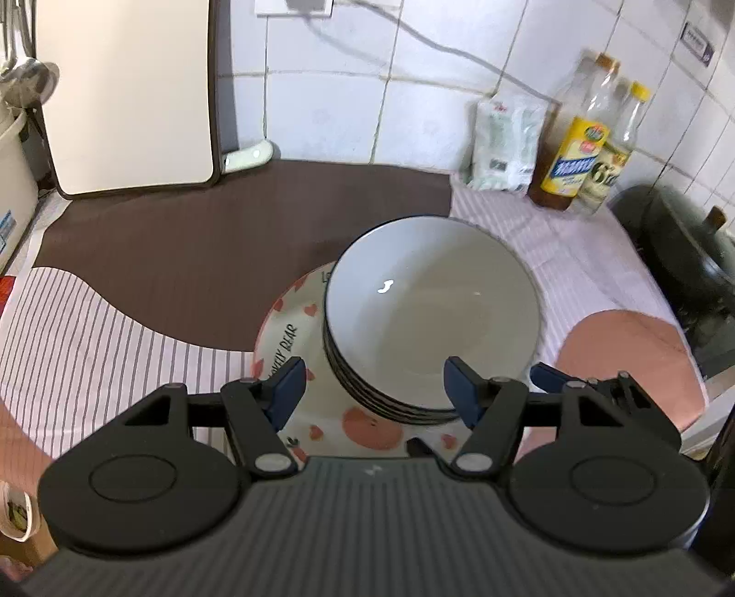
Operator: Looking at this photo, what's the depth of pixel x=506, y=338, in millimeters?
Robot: About 175mm
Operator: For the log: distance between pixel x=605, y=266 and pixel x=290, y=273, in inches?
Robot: About 17.3in
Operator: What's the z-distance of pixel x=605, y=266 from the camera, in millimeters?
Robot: About 421mm
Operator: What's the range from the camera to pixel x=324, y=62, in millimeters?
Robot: About 348mm
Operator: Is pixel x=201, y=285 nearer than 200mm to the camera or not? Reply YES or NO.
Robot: NO
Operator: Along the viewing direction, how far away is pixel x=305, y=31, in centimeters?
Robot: About 31.1cm
